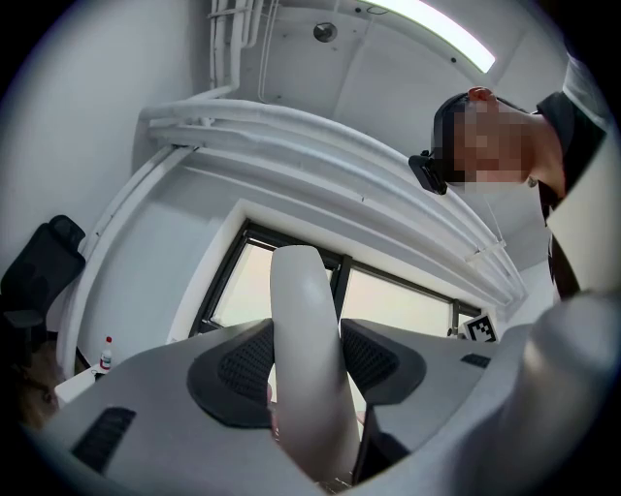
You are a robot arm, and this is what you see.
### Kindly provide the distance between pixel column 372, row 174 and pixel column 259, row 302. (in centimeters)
approximately 117cm

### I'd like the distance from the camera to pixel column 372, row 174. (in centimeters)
approximately 78cm

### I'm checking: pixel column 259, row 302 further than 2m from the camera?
no

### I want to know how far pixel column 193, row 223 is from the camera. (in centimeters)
approximately 81cm

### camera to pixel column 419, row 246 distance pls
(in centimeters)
approximately 110cm

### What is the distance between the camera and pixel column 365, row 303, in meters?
approximately 1.17m

